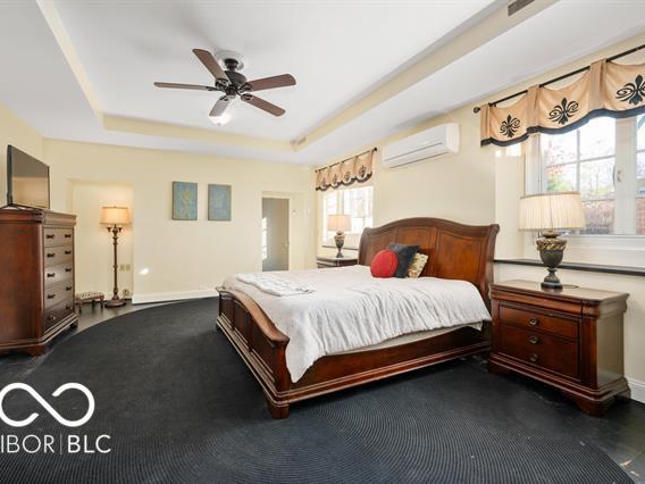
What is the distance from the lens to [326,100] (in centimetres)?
380

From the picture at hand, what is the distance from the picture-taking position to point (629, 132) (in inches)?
97.5

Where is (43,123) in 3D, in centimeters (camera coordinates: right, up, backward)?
(-341, 145, -378)

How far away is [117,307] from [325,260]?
3.19 meters

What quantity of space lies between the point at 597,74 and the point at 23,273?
16.3 feet

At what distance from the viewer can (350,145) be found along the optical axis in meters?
5.03

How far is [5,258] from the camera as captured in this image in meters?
2.77

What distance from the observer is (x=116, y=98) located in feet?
11.8

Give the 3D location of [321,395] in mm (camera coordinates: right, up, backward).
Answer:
(-8, -1053, -2205)

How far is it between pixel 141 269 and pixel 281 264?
9.08 feet

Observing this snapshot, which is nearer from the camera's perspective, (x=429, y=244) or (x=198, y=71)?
(x=198, y=71)

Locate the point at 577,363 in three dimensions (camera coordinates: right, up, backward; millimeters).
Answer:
(1637, -780, -2156)

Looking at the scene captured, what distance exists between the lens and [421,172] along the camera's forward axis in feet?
13.1

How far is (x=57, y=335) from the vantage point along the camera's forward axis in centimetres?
318

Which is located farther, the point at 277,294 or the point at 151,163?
the point at 151,163

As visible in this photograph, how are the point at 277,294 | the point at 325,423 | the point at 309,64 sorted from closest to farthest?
the point at 325,423
the point at 277,294
the point at 309,64

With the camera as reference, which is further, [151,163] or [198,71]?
[151,163]

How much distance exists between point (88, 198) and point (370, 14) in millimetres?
4984

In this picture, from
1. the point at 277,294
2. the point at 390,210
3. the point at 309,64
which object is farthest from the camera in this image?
the point at 390,210

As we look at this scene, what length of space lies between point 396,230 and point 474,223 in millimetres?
962

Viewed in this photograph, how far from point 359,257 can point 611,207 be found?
2737 mm

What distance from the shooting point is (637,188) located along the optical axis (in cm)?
244

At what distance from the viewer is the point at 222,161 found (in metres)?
5.65
